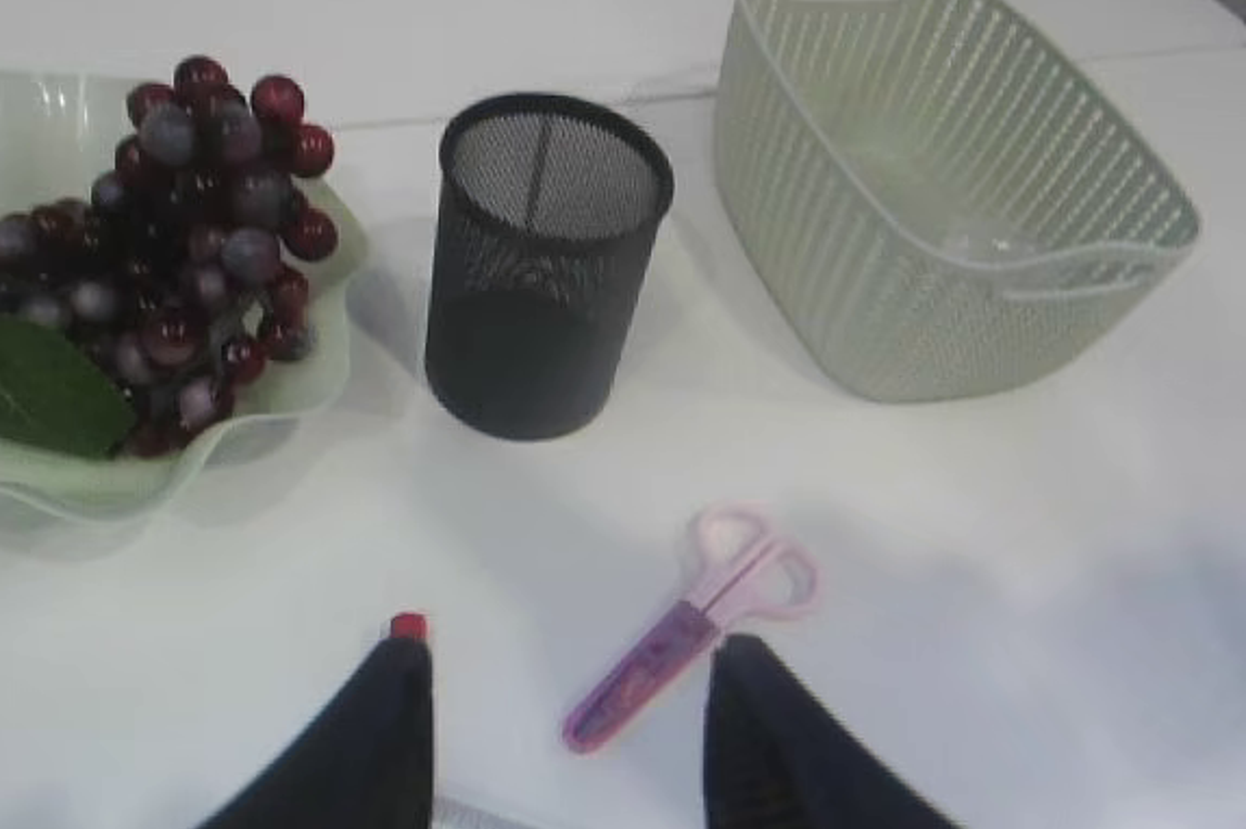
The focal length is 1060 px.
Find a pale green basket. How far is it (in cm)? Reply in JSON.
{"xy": [943, 205], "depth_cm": 56.2}
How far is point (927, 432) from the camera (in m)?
0.46
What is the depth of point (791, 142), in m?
0.45
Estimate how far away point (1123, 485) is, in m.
0.46
